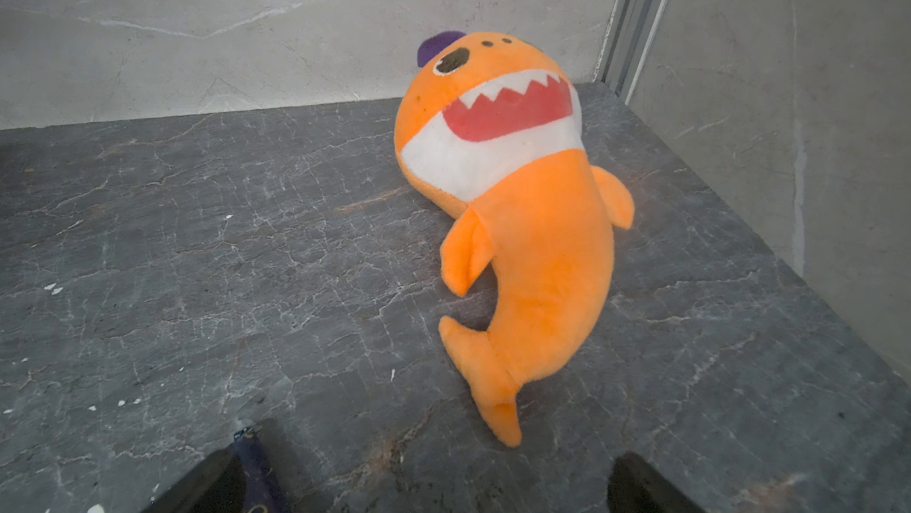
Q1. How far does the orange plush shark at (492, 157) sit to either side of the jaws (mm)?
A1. Right 38 mm

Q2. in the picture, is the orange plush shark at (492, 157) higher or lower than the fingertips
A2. Higher

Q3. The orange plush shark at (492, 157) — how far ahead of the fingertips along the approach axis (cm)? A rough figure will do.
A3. 14 cm

